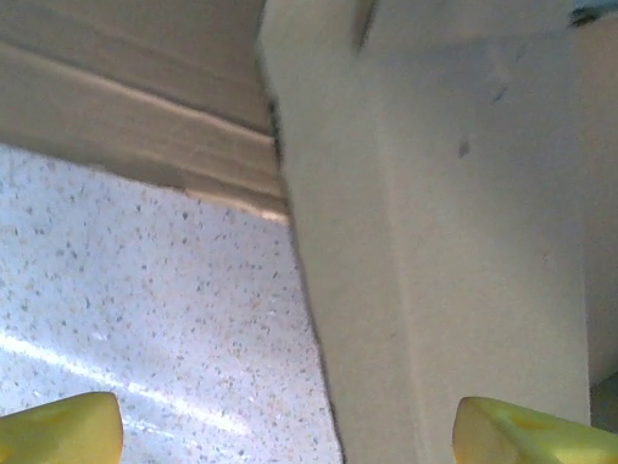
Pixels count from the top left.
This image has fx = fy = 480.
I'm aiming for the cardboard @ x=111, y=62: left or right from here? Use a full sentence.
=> Compared with the jaws, the cardboard @ x=111, y=62 is off to the left.
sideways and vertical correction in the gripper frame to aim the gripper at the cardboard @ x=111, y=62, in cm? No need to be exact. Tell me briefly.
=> It's 10 cm left and 4 cm up.
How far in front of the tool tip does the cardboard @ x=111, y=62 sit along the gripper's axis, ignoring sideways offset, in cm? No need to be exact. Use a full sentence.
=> The forward offset of the cardboard @ x=111, y=62 from the gripper's fingertips along the tool axis is 21 cm.
